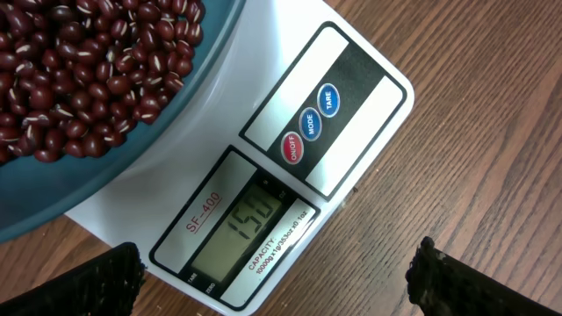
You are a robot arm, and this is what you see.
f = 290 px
What is the forward (approach-axis) distance from the jaw tips to the bowl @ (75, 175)?
=> 0.4 inches
What is the forward (approach-axis) distance from the jaw tips to the display @ (256, 207)?
=> 1.7 inches
What is the forward (approach-axis) distance from the jaw tips to the white scale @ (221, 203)?
=> 1.7 inches
